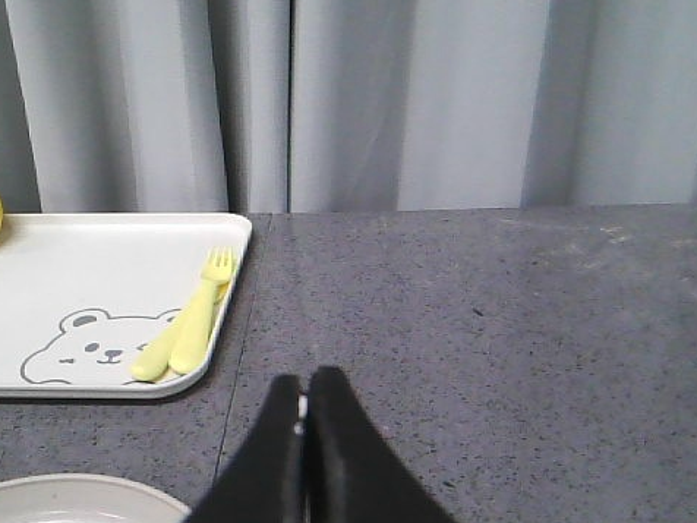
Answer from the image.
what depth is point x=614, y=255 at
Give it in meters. Depth: 0.626 meters.
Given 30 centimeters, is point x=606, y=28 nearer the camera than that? No.
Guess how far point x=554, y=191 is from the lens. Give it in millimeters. I'd estimate 740 millimeters.
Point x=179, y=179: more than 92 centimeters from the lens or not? No.
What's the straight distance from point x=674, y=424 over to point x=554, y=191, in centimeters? About 34.7 centimeters.
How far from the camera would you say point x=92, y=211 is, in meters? Around 0.725 meters.
